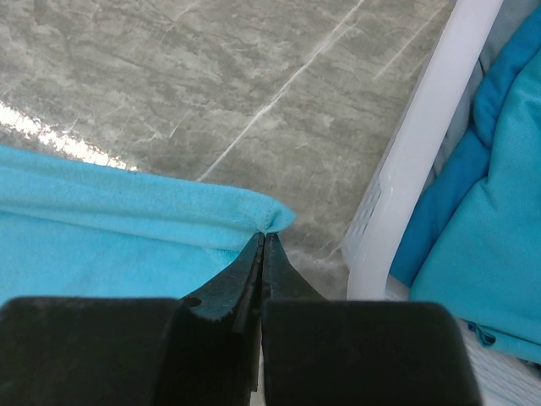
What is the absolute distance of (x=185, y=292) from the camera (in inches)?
7.56

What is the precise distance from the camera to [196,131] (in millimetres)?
204

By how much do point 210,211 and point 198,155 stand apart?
4.7cm

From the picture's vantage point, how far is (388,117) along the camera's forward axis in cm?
23.6

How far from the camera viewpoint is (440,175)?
0.203m

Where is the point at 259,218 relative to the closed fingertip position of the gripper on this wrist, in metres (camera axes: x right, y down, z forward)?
(-0.003, -0.010, 0.007)

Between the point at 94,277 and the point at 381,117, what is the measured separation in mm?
210

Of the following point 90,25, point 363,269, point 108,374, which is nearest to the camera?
point 108,374

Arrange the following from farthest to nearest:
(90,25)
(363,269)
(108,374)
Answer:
(90,25) → (363,269) → (108,374)

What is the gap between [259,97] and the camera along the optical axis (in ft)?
0.703

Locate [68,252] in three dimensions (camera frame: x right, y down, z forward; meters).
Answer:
(-0.116, 0.029, 0.184)

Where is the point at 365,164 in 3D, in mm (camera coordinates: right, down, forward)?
(61, -25, 230)

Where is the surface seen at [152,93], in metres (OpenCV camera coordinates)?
(-0.075, -0.065, 0.199)

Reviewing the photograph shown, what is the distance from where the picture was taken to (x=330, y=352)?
0.031 metres

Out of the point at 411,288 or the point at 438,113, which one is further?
the point at 411,288

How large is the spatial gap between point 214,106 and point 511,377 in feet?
0.830

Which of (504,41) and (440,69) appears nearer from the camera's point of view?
(440,69)

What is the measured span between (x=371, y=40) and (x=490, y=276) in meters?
0.174

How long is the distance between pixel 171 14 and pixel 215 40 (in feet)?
0.099

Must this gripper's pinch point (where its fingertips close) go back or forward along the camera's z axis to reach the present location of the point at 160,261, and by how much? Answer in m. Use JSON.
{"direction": "forward", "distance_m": 0.041}

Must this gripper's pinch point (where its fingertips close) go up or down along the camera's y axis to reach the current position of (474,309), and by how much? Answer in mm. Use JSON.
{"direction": "down", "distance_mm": 47}

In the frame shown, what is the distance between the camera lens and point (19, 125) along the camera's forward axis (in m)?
0.182

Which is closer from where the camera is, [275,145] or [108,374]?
[108,374]

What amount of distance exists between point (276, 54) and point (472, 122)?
0.134m

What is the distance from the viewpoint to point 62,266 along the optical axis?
7.21 inches

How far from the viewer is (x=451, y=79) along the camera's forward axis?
0.124m

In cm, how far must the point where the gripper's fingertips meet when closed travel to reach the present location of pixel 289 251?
6.9
